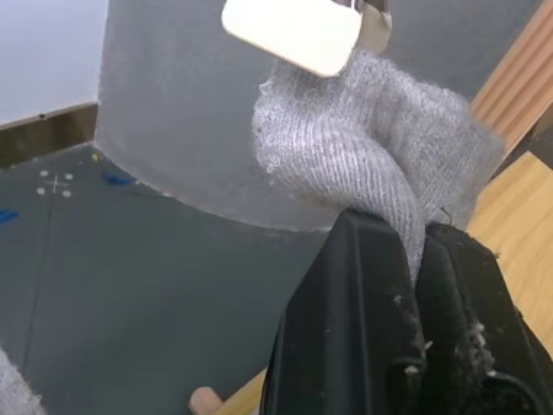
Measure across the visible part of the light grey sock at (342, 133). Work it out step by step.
Real span ≈ 4.6 cm
Edges: (260, 85), (472, 209)
Apparent span = √((472 − 260)² + (209 − 85)²) = 246 px
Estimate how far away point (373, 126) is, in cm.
10.1
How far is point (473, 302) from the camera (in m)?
0.07
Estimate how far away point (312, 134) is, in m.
0.09
